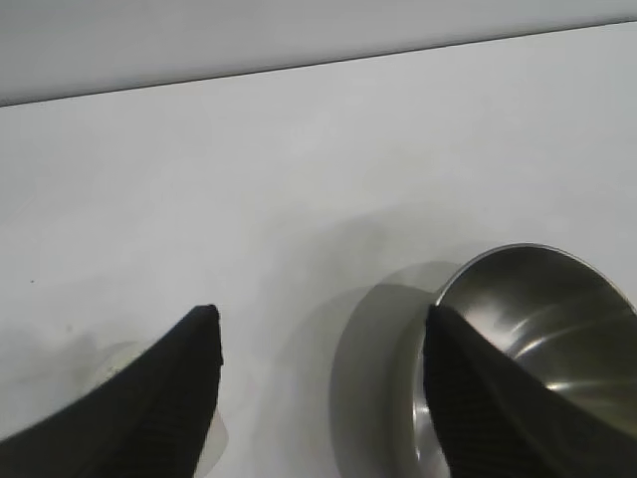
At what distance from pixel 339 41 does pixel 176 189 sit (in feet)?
0.642

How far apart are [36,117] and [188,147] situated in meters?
0.098

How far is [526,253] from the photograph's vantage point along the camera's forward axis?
337 millimetres

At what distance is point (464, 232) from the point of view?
45.5cm

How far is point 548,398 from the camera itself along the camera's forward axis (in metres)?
0.083

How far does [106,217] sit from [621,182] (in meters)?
0.489

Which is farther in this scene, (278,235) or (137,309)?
(278,235)

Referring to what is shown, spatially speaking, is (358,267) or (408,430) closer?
(408,430)

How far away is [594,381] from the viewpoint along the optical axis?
356 millimetres

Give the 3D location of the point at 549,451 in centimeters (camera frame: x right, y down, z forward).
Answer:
(2.9, 2.9, 6.7)

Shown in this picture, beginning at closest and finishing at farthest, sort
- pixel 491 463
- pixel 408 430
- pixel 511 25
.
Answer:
pixel 491 463 → pixel 408 430 → pixel 511 25

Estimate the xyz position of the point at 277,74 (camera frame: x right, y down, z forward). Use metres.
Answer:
(-0.040, -0.126, 0.429)

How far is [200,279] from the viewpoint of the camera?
0.350 meters

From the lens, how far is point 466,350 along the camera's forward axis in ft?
0.320

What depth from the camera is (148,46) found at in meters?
0.353

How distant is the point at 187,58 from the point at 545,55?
1.311 ft

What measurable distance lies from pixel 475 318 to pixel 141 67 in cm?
30.5

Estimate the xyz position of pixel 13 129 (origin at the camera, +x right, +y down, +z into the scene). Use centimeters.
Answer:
(-19.9, -6.1, 33.1)

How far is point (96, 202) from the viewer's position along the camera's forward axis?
338mm

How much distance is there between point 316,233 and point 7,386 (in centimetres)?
21.8

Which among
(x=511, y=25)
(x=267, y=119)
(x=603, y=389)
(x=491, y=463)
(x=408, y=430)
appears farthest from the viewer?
(x=511, y=25)

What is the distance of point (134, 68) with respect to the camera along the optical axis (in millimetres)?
366
